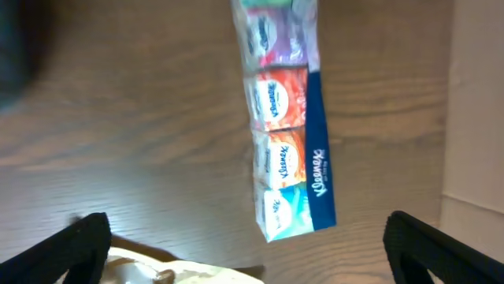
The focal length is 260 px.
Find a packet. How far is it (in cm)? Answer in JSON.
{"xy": [276, 87], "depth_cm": 22.1}
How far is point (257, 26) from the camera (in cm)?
21.7
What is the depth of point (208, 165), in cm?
28.1
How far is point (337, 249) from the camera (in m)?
0.327
